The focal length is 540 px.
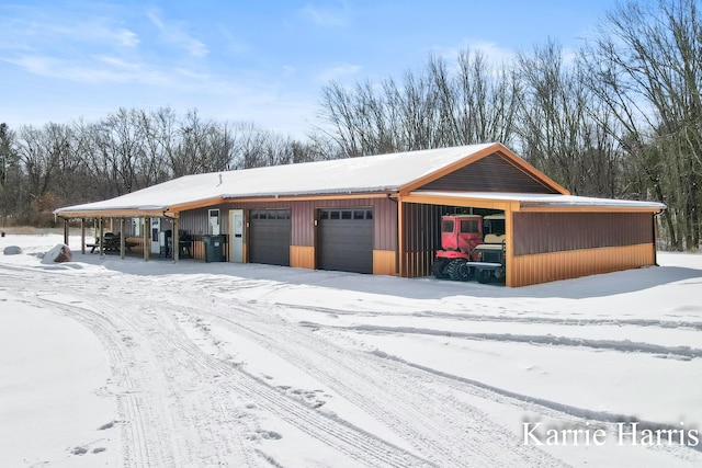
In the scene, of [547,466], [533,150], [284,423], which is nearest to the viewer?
[547,466]

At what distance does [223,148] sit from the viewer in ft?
185

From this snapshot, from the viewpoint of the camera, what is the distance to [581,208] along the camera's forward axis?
48.3 feet

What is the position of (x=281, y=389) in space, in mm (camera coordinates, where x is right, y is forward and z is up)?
(-721, 5570, -1613)

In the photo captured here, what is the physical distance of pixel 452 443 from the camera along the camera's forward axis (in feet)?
13.8

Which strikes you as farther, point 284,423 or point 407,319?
point 407,319

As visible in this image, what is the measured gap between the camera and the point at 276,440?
430 cm

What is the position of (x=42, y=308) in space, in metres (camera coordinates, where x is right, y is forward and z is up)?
(-6.06, 10.56, -1.46)

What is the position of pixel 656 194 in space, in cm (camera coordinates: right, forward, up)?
(1626, 2864, 210)

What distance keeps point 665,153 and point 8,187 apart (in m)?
58.1

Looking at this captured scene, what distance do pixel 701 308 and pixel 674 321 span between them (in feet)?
4.83

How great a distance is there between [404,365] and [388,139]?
126 feet

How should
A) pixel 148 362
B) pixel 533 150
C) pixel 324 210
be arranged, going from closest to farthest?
pixel 148 362
pixel 324 210
pixel 533 150

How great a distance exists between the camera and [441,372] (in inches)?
238

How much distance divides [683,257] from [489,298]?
14.9 meters

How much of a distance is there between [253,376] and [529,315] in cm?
515

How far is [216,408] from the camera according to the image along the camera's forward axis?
503 cm

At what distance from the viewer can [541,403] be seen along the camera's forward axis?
501 cm

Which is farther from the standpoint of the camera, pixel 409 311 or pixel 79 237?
pixel 79 237

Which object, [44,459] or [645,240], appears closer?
[44,459]

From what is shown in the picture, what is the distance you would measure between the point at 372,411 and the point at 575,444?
1724 millimetres

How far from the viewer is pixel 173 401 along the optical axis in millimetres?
5207

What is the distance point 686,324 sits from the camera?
25.3ft
